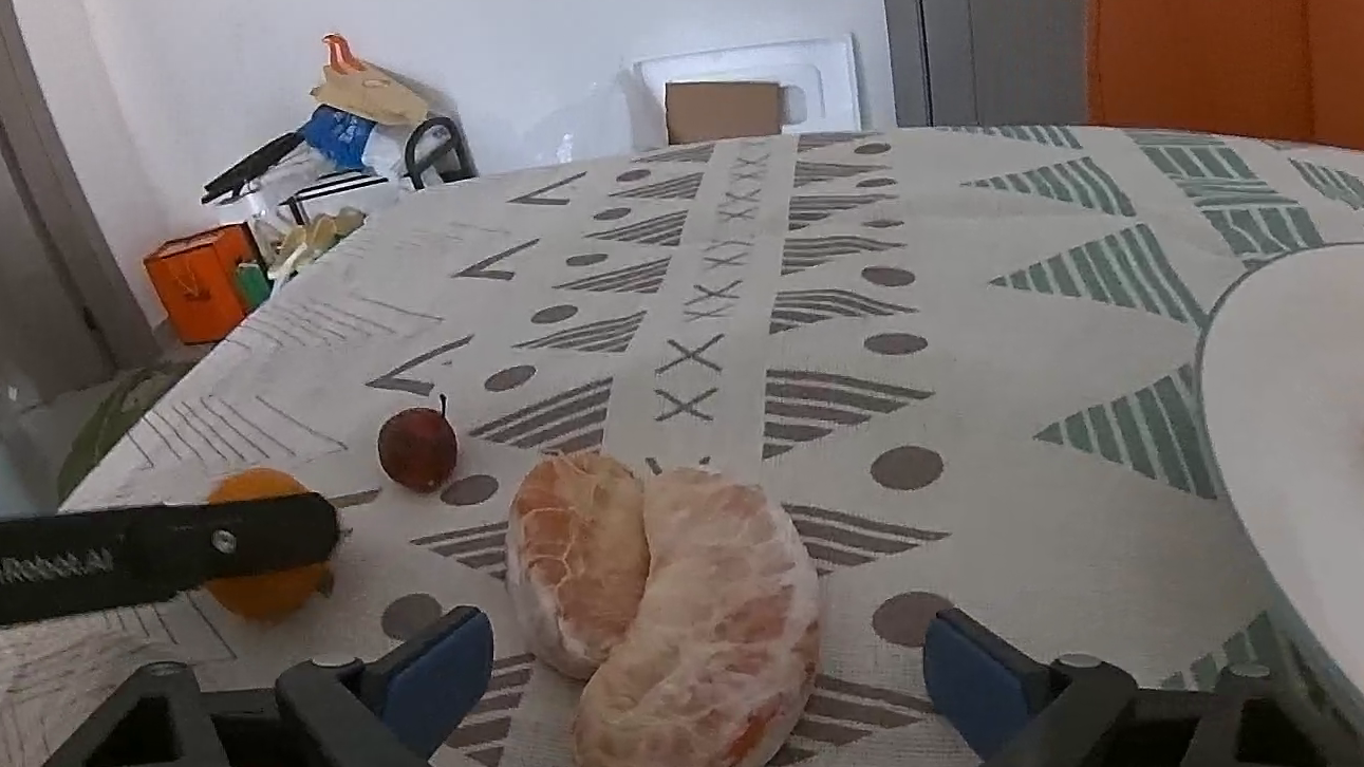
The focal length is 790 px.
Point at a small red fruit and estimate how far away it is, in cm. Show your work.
Pixel: (415, 444)
Edge pixels: (406, 410), (429, 491)
Size in pixels = √((429 - 406)² + (491 - 410)²) = 84 px
Physical size ≈ 2.6 cm
Depth = focal length · physical size / size in pixels = 790 · 2.6 / 84 = 24.5 cm
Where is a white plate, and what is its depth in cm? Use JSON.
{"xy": [1307, 320], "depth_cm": 17.3}
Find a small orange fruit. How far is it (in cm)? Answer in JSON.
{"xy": [268, 597], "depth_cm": 18.2}
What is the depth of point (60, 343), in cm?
214.8
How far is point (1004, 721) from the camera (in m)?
0.102
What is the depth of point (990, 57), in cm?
137.3
